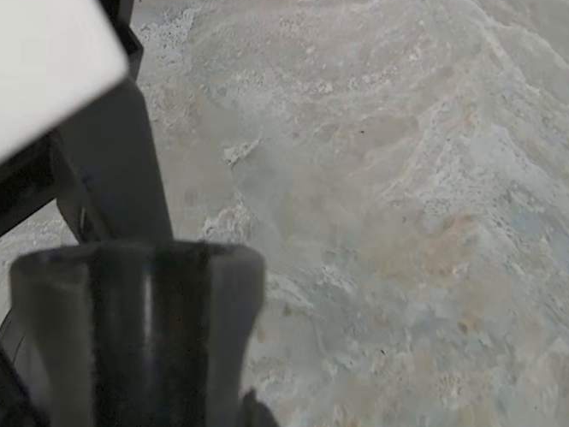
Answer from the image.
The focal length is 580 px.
Tell me the distance from the camera to the spot at (531, 172).
approximately 38 cm
What is the depth value of the spot at (464, 338)?
approximately 35 cm
Guess how far the spot at (463, 94) is from the lens.
approximately 38 cm
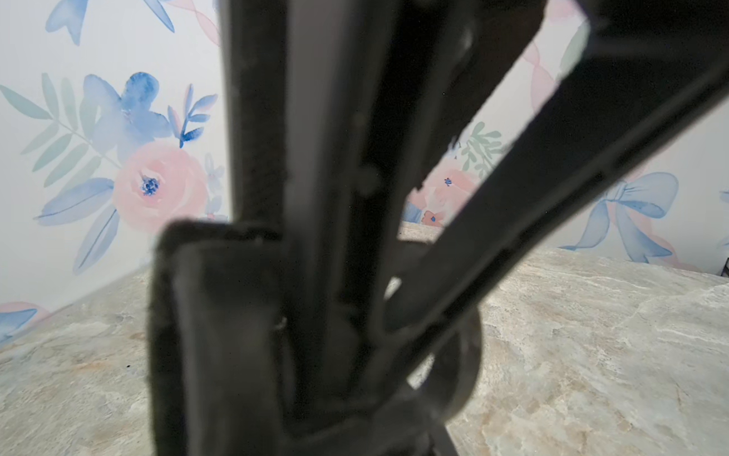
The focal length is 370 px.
Tell me the distance from the camera to the spot at (589, 416).
approximately 28 cm
What is the depth value of the spot at (604, 447)?
approximately 26 cm
Guess how far the spot at (661, 398) is from the lens.
approximately 29 cm
